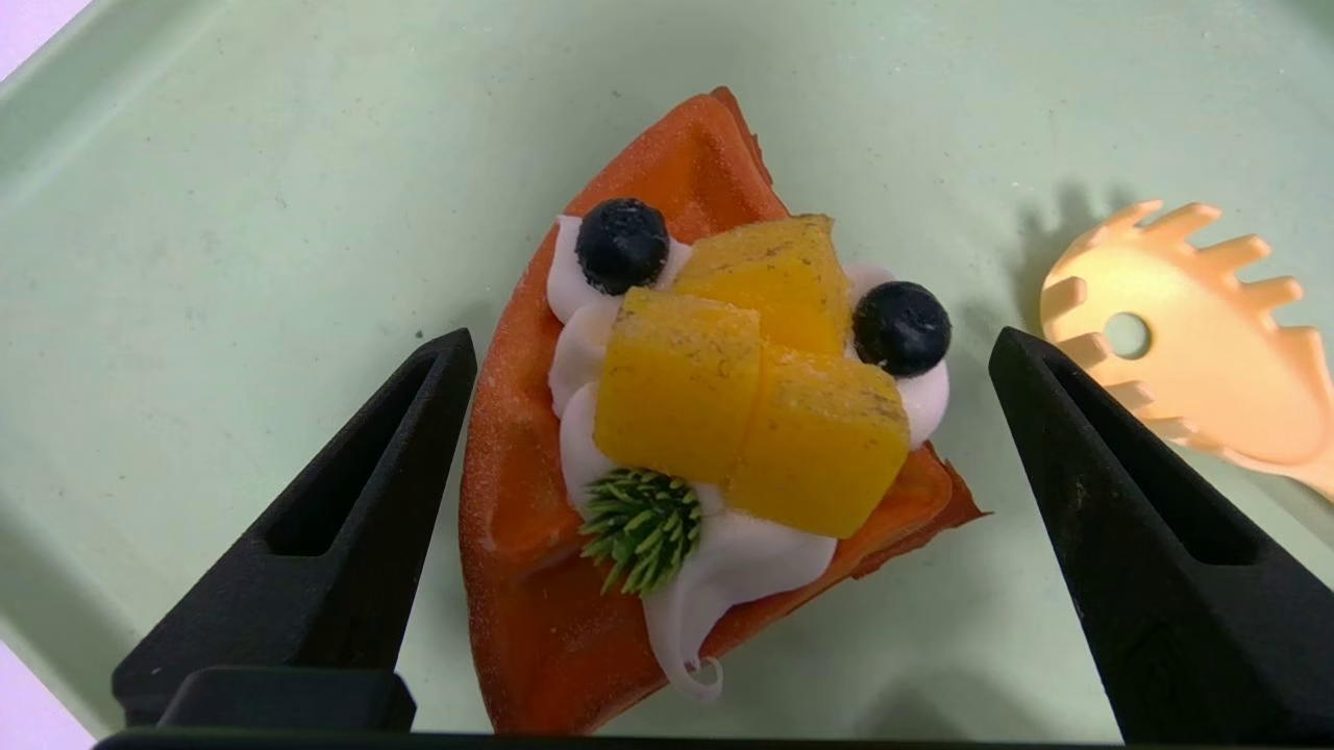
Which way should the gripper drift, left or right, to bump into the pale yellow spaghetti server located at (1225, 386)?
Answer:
right
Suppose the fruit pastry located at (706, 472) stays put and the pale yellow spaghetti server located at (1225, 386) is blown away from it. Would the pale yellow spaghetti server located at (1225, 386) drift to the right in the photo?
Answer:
yes
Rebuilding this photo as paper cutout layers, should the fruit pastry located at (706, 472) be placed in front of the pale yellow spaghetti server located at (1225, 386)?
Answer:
yes
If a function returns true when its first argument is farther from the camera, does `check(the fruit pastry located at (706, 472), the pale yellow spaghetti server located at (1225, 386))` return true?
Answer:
no
